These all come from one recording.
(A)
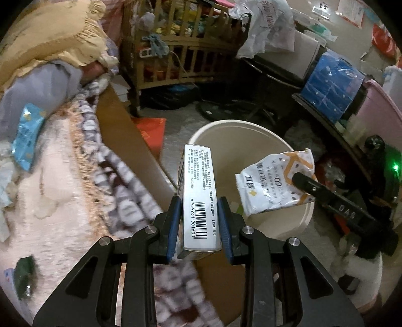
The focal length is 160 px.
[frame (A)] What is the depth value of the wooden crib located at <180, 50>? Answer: 770 mm
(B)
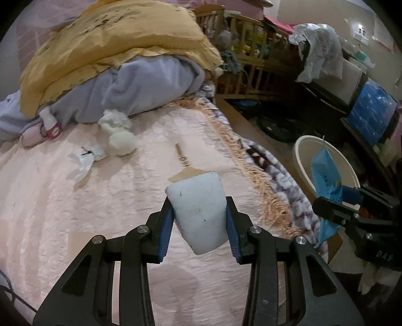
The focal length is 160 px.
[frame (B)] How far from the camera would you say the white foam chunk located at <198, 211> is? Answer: 102 mm
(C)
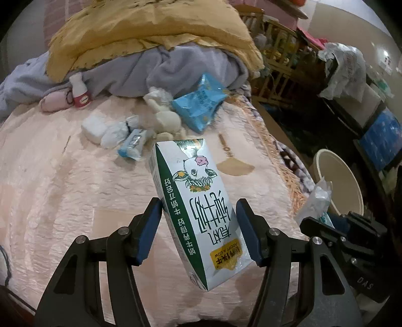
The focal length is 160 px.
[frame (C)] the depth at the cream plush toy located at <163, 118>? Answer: 263 mm
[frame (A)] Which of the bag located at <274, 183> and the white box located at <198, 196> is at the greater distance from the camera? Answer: The bag
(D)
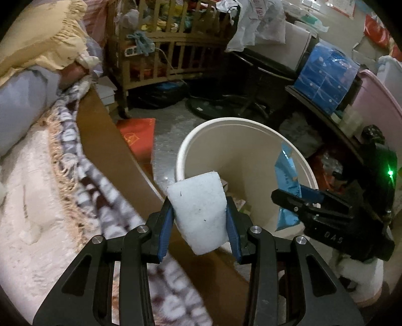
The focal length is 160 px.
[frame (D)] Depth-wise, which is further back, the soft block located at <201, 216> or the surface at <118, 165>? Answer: The surface at <118, 165>
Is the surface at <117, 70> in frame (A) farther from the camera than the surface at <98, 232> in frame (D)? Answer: Yes
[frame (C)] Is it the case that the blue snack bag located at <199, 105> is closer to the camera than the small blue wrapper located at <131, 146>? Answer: No
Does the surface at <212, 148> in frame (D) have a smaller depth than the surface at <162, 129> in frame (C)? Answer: No
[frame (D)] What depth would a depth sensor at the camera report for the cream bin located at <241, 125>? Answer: 306 mm
